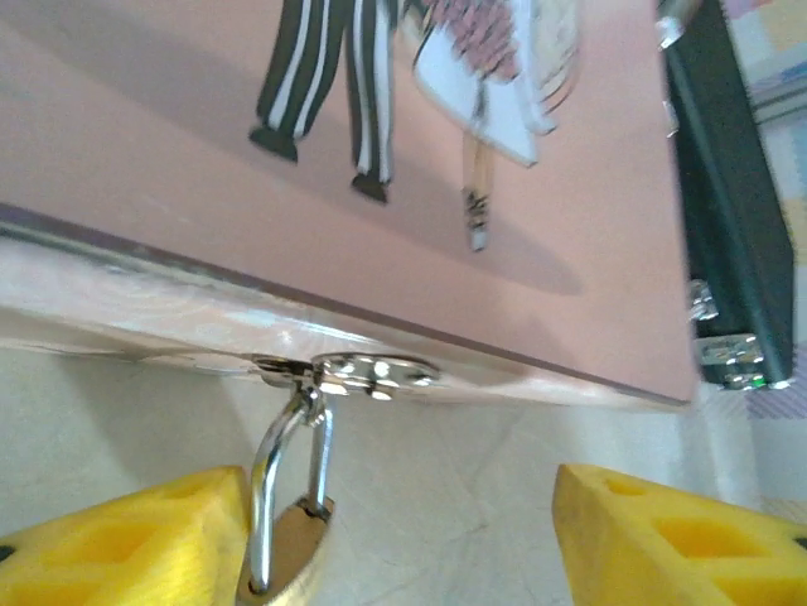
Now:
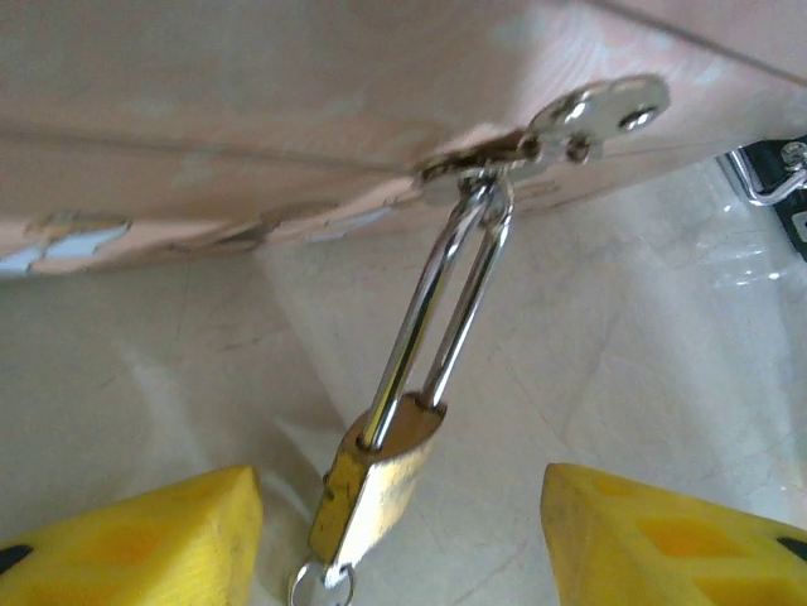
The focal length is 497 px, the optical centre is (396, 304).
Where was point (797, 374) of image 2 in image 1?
[685, 477]
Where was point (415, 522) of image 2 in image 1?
[341, 529]
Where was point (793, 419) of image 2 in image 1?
hidden
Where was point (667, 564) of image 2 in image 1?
on the gripper
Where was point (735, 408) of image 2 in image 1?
hidden
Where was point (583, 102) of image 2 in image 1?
moved
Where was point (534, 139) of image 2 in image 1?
moved
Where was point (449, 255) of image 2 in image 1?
moved
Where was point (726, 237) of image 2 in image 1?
hidden
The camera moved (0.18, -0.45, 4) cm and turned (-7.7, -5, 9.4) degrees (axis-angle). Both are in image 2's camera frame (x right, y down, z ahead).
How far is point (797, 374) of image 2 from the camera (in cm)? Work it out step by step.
In image 1: (685, 477)
Lens distortion: small
Corrected for the turn = (685, 477) rotated by (7.7, 5, -9.4) degrees = (756, 359)
Disparity in x = 756 - 797 = -41 px
Pixels from centre = 756 - 396 = 360 px
Depth = (focal length * move right - pixels from centre * move ahead) / disparity = (497 * 0.18 - 360 * 4) / (-41) = (89.46 - 1440) / (-41) = -1350.54 / (-41) = 32.9 cm
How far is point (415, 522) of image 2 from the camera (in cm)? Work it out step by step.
In image 1: (341, 529)
Lens distortion: small
Corrected for the turn = (341, 529) rotated by (7.7, 5, -9.4) degrees = (416, 455)
Disparity in y = 455 - 522 = -67 px
Pixels from centre = 455 - 304 = 151 px
Depth = (focal length * move down - pixels from centre * move ahead) / disparity = (497 * (-0.45) - 151 * 4) / (-67) = (-223.65 - 604) / (-67) = -827.65 / (-67) = 12.4 cm
